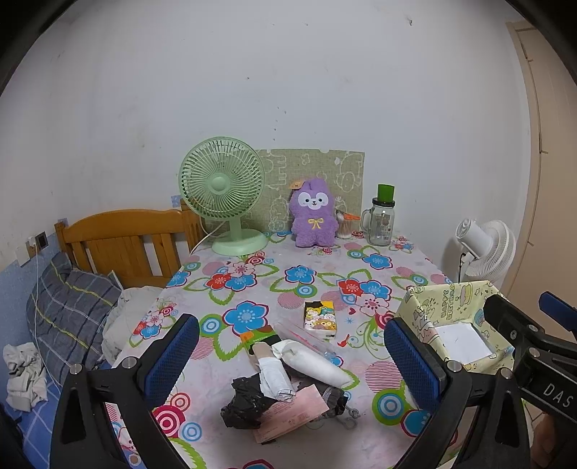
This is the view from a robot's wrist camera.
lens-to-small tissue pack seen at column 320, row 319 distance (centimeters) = 34.2
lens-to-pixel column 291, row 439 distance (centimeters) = 18.5
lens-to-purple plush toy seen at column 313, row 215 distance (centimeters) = 63.3
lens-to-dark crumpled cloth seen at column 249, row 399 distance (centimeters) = 20.2
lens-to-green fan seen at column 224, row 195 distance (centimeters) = 49.6
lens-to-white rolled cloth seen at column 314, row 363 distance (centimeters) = 22.4
